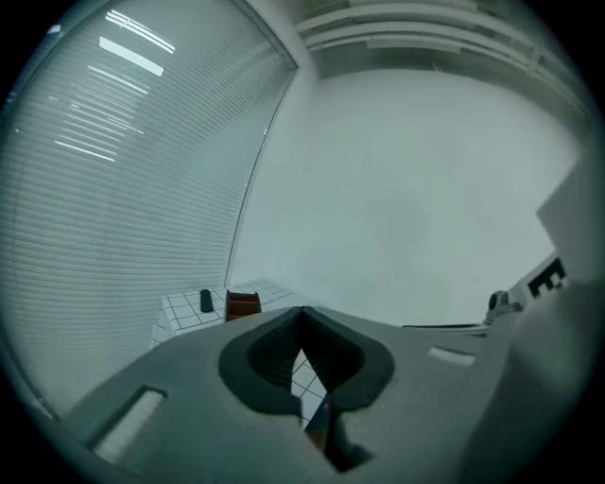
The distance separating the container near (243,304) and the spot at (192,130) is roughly 68.4 cm.
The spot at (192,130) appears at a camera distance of 39.4 cm.
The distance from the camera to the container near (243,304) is 41.0 cm.
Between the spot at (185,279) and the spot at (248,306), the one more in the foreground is the spot at (248,306).
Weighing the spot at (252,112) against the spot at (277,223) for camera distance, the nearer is the spot at (252,112).
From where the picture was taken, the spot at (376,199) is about 66.9 cm away.
